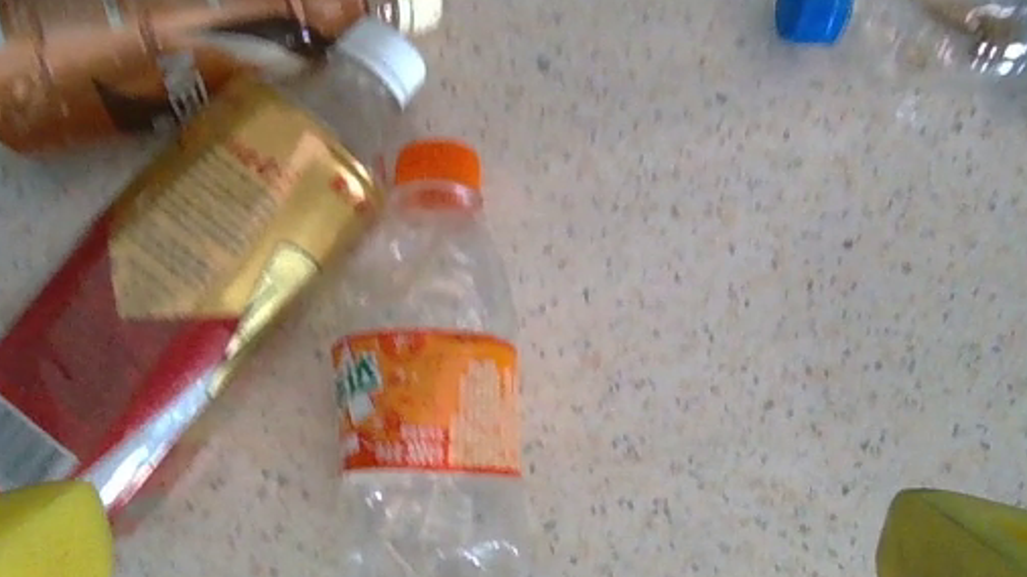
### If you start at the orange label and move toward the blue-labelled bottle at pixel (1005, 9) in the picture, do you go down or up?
up

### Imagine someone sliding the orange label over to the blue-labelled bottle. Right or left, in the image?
right

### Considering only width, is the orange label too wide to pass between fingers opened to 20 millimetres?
yes

